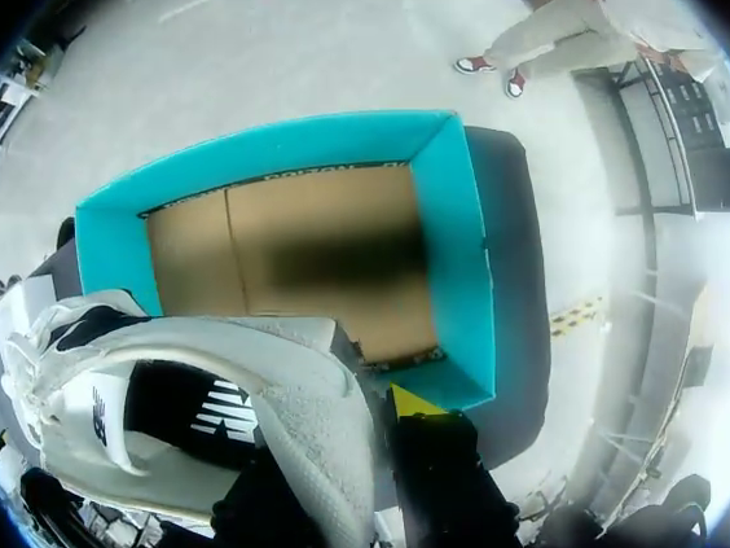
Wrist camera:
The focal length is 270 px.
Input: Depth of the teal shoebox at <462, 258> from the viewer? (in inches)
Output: 10.4 inches.
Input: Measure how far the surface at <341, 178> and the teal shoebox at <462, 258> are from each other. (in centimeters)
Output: 18.7 centimeters.
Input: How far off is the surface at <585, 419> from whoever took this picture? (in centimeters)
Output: 153.0 centimeters.
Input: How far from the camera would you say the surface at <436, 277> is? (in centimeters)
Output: 34.0 centimeters.
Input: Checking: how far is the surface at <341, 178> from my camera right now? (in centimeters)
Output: 34.2 centimeters.
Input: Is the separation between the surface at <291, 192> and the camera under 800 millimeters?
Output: Yes.
